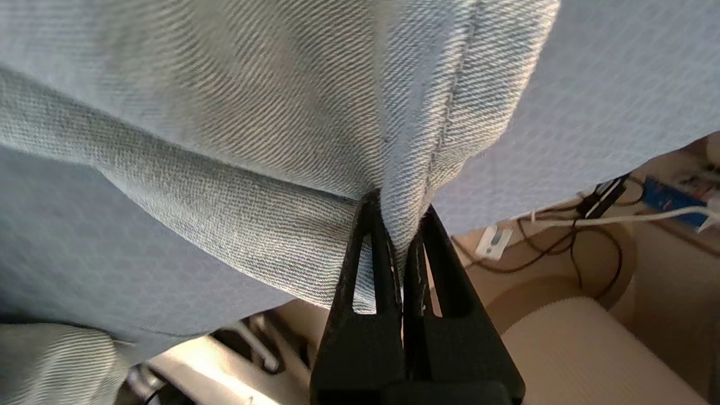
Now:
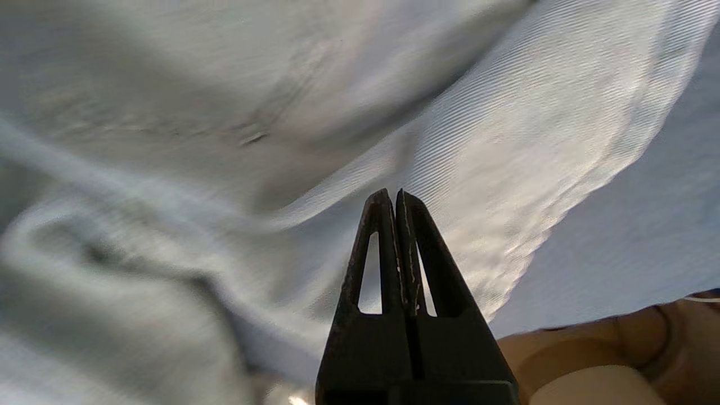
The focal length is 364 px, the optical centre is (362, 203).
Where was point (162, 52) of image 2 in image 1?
out of view
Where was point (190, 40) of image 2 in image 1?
out of view
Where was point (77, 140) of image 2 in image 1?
out of view
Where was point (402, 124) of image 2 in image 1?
out of view
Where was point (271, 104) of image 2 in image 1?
out of view
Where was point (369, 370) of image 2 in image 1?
on the gripper
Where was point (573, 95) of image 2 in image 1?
out of view
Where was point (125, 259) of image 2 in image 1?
out of view
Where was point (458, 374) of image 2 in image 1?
on the gripper
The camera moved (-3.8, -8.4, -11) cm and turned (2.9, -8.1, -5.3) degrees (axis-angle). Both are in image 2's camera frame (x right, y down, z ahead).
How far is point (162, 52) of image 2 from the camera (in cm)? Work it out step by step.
In image 1: out of view, so can't triangulate
Depth by eye ≈ 14.1 cm
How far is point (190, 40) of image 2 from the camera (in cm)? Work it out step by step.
In image 1: out of view, so can't triangulate
Depth by eye ≈ 14.0 cm
